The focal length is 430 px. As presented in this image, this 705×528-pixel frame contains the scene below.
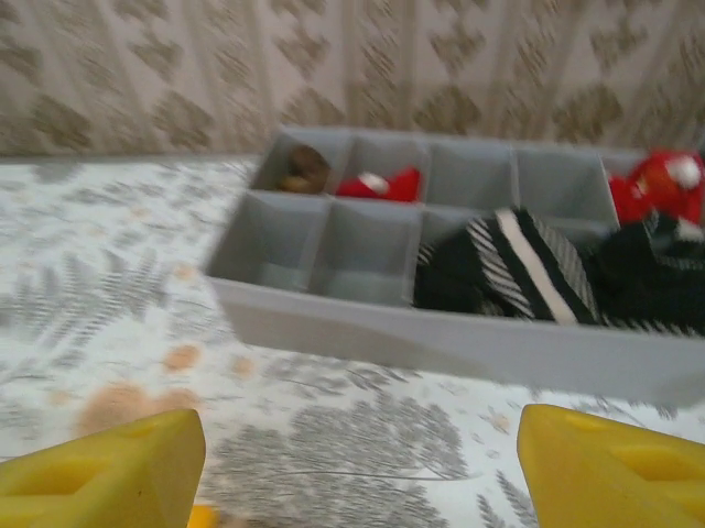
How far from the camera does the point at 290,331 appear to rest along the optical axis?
27.8cm

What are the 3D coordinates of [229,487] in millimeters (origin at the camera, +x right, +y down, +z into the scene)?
(-74, 131, 250)

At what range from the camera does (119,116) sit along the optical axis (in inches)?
18.19

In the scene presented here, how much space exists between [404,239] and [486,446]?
14.2 cm

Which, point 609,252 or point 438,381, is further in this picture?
point 438,381

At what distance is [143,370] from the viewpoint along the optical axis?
301 mm

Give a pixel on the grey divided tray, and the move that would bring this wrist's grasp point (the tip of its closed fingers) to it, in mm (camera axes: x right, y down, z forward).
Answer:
[364, 326], offset (4, 1, 158)

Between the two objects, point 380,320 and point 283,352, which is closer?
point 380,320

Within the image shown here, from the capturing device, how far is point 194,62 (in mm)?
413

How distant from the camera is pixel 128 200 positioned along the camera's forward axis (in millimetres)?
419

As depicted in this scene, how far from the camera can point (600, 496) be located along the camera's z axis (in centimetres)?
6.4

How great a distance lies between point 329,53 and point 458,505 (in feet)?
1.245

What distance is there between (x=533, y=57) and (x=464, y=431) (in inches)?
13.23

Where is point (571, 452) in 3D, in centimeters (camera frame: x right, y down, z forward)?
(3.7, 3.2, 7.2)

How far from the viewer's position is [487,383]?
284 mm

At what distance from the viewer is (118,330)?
1.060ft

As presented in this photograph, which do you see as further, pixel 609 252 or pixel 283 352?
pixel 283 352

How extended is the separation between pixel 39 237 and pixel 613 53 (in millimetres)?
552
